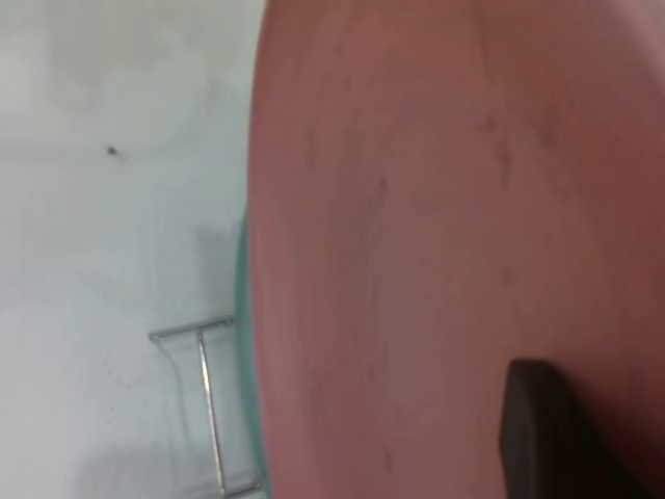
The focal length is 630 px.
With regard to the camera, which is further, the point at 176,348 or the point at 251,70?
the point at 251,70

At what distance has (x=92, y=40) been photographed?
376 mm

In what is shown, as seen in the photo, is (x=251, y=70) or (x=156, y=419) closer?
(x=156, y=419)

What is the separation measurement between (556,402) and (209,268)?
10.86 inches

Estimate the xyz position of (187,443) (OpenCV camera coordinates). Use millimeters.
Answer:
(-72, 98, 330)

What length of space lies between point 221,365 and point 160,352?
1.32 inches

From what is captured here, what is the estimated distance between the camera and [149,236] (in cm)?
35.4

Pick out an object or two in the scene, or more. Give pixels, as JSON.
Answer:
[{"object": "plate", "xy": [436, 208]}]

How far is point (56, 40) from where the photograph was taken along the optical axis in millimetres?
368

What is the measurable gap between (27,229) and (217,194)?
0.339 feet

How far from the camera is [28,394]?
0.31m

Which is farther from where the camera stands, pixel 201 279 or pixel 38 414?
pixel 201 279

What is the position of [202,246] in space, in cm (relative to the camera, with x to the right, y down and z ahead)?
(-7.2, -0.4, 36.3)

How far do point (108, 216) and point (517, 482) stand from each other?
0.950ft

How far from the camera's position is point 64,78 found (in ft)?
1.19

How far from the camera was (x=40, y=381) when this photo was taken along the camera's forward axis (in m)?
0.31

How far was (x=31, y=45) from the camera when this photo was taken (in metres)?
0.36

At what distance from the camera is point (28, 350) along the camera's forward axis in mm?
316
